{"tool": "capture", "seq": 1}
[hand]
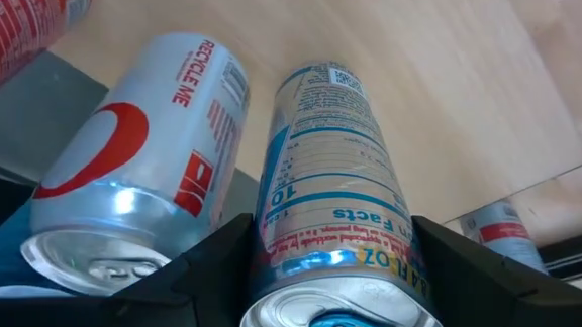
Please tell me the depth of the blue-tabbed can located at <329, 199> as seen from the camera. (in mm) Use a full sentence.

The distance between the lens and the blue-tabbed can located at <329, 199> is 86 mm.

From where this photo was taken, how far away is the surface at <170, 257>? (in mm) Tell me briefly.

The depth of the surface at <170, 257> is 109 mm.

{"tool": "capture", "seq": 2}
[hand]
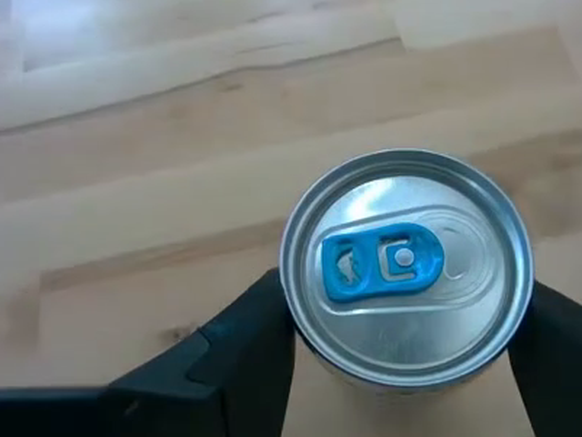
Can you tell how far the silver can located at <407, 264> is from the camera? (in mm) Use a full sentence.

The silver can located at <407, 264> is at a depth of 93 mm.

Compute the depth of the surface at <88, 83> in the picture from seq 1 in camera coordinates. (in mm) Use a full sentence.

The photo places the surface at <88, 83> in the picture from seq 1 at a depth of 207 mm.

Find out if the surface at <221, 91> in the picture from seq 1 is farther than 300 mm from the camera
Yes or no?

no

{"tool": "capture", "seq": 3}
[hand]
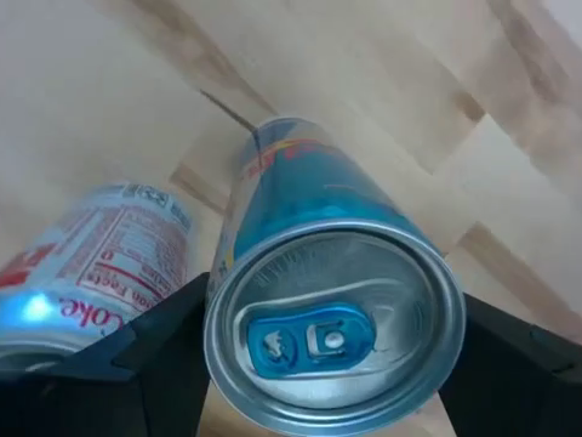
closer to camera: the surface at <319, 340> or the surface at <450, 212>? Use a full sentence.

Weighing the surface at <319, 340> against the surface at <450, 212> for camera distance, the nearer is the surface at <319, 340>.

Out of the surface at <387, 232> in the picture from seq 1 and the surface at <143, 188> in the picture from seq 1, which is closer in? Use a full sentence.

Of the surface at <387, 232> in the picture from seq 1 and the surface at <143, 188> in the picture from seq 1, the shallower in depth is the surface at <387, 232> in the picture from seq 1.

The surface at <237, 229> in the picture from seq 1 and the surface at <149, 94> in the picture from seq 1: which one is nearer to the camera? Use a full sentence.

The surface at <237, 229> in the picture from seq 1 and the surface at <149, 94> in the picture from seq 1 differ in depth, and the closer of them is the surface at <237, 229> in the picture from seq 1.

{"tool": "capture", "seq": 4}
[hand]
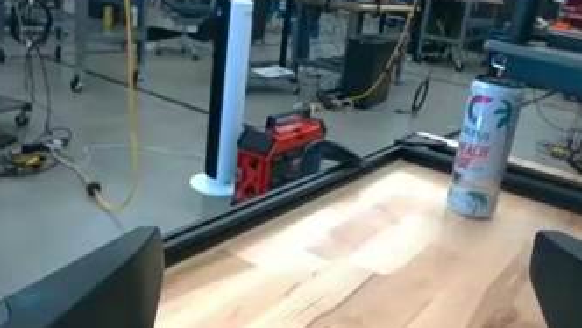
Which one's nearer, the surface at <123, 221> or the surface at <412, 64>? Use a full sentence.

The nearer to the camera, of the surface at <123, 221> and the surface at <412, 64>, is the surface at <123, 221>.

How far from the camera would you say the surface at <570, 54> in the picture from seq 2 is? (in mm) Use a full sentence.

Seen from the camera, the surface at <570, 54> in the picture from seq 2 lies at a depth of 267 mm.

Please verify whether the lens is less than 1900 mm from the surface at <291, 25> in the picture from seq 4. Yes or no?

no

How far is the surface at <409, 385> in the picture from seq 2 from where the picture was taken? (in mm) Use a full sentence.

The camera's distance to the surface at <409, 385> in the picture from seq 2 comes out to 86 mm.

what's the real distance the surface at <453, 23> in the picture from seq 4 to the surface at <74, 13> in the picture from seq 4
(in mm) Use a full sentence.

The distance from the surface at <453, 23> in the picture from seq 4 to the surface at <74, 13> in the picture from seq 4 is 3239 mm.

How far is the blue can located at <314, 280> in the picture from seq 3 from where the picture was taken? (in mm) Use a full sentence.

The camera sees the blue can located at <314, 280> in the picture from seq 3 at a depth of 75 mm.

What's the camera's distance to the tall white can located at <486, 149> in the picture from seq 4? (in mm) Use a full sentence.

The z-distance from the camera to the tall white can located at <486, 149> in the picture from seq 4 is 630 mm.

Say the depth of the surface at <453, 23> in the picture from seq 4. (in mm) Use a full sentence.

Relative to the camera, the surface at <453, 23> in the picture from seq 4 sits at a depth of 5157 mm.

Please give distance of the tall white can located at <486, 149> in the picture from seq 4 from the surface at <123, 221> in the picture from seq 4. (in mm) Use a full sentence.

The 3D distance between the tall white can located at <486, 149> in the picture from seq 4 and the surface at <123, 221> in the picture from seq 4 comes to 1840 mm.

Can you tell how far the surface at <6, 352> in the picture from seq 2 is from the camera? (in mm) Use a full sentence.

The z-distance from the camera to the surface at <6, 352> in the picture from seq 2 is 252 mm.

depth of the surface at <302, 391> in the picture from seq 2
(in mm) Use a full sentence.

The surface at <302, 391> in the picture from seq 2 lies at roughly 224 mm from the camera.

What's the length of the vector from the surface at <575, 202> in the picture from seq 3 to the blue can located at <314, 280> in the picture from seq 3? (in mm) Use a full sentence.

The estimated distance from the blue can located at <314, 280> in the picture from seq 3 to the surface at <575, 202> in the picture from seq 3 is 233 mm.

